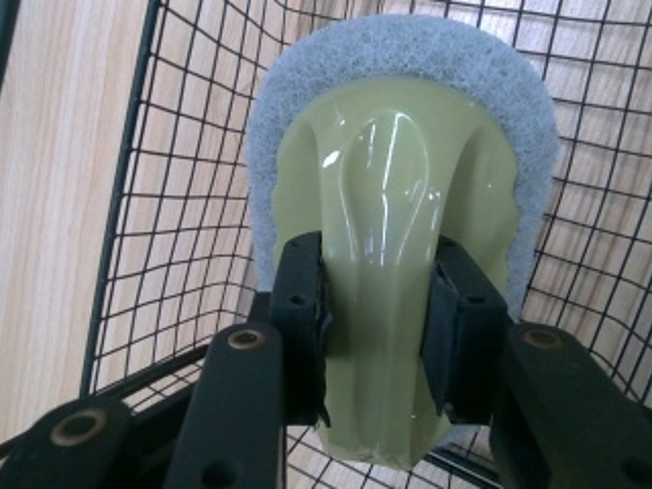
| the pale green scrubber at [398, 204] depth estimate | 9.0 cm |
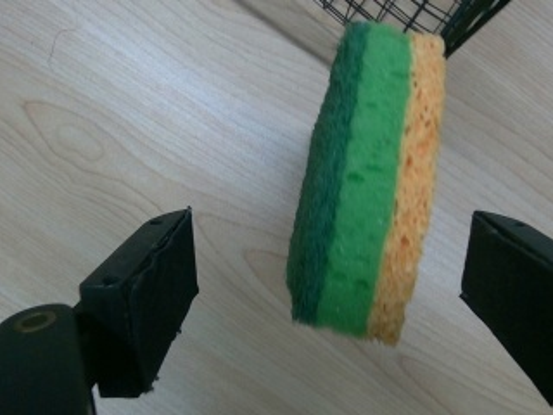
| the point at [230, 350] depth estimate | 17.7 cm |
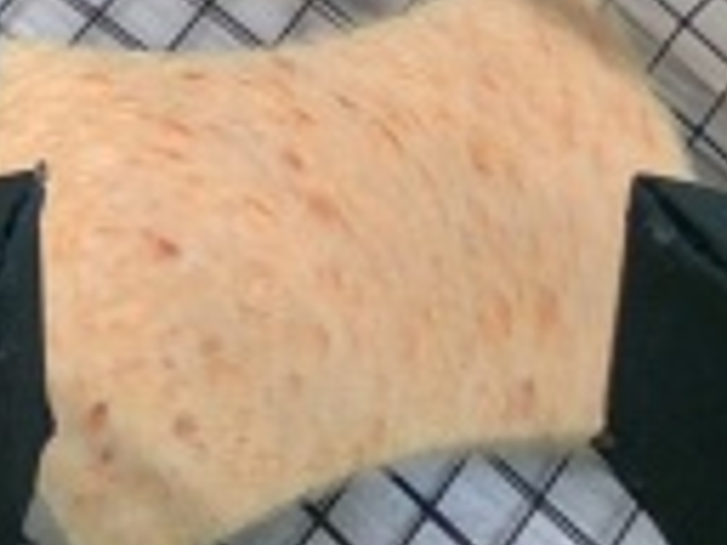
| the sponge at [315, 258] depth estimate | 17.2 cm |
